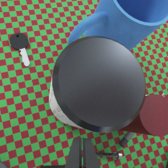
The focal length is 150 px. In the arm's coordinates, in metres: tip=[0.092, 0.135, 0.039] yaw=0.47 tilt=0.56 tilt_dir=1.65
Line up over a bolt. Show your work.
Bolt: at (110, 154)
Going straight down, the gripper lands at: (66, 133)
Gap right in the image ~ 0.059 m
Gap up in the image ~ -0.028 m
Image right, in the arm's axes = (cos(yaw), sin(yaw)) = (cos(0.47), sin(0.47)) = (0.892, 0.453)
Image up, in the arm's axes = (-sin(yaw), cos(yaw)) = (-0.453, 0.892)
Move = gap right * image right + gap up * image up = 0.059 * (0.892, 0.453) + (-0.028) * (-0.453, 0.892) = (0.065, 0.002) m
New position = tip + move = (0.092, 0.135) + (0.065, 0.002) = (0.157, 0.137) m
Length of the move = sqrt(0.065**2 + 0.002**2) = 0.065 m
Already lined up (within 0.02 m)? 0.065 >= 0.02, so no
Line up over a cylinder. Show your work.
Cylinder: at (153, 117)
Going straight down, the gripper lands at: (66, 133)
Gap right in the image ~ 0.072 m
Gap up in the image ~ 0.020 m
Image right, in the arm's axes = (cos(yaw), sin(yaw)) = (cos(0.47), sin(0.47)) = (0.892, 0.453)
Image up, in the arm's axes = (-sin(yaw), cos(yaw)) = (-0.453, 0.892)
Move = gap right * image right + gap up * image up = 0.072 * (0.892, 0.453) + 0.020 * (-0.453, 0.892) = (0.055, 0.050) m
New position = tip + move = (0.092, 0.135) + (0.055, 0.050) = (0.147, 0.185) m
Length of the move = sqrt(0.055**2 + 0.050**2) = 0.074 m
Already lined up (within 0.02 m)? 0.074 >= 0.02, so no
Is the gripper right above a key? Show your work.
Key: at (20, 45)
Going straight down, the gripper lands at: (66, 133)
Gap right in the image ~ -0.065 m
Gap up in the image ~ 0.118 m
Image right, in the arm's axes = (cos(yaw), sin(yaw)) = (cos(0.47), sin(0.47)) = (0.892, 0.453)
Image up, in the arm's axes = (-sin(yaw), cos(yaw)) = (-0.453, 0.892)
Move = gap right * image right + gap up * image up = -0.065 * (0.892, 0.453) + 0.118 * (-0.453, 0.892) = (-0.111, 0.076) m
New position = tip + move = (0.092, 0.135) + (-0.111, 0.076) = (-0.019, 0.211) m
Length of the move = sqrt((-0.111)**2 + 0.076**2) = 0.135 m
Lined up (within 0.02 m)? 0.135 >= 0.02, so no
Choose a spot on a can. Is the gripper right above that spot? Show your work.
Can: at (97, 85)
Going straight down, the gripper lands at: (66, 133)
Gap right in the image ~ 0.007 m
Gap up in the image ~ 0.042 m
Image right, in the arm's axes = (cos(yaw), sin(yaw)) = (cos(0.47), sin(0.47)) = (0.892, 0.453)
Image up, in the arm's axes = (-sin(yaw), cos(yaw)) = (-0.453, 0.892)
Move = gap right * image right + gap up * image up = 0.007 * (0.892, 0.453) + 0.042 * (-0.453, 0.892) = (-0.013, 0.041) m
New position = tip + move = (0.092, 0.135) + (-0.013, 0.041) = (0.079, 0.176) m
Length of the move = sqrt((-0.013)**2 + 0.041**2) = 0.043 m
Lined up (within 0.02 m)? 0.043 >= 0.02, so no
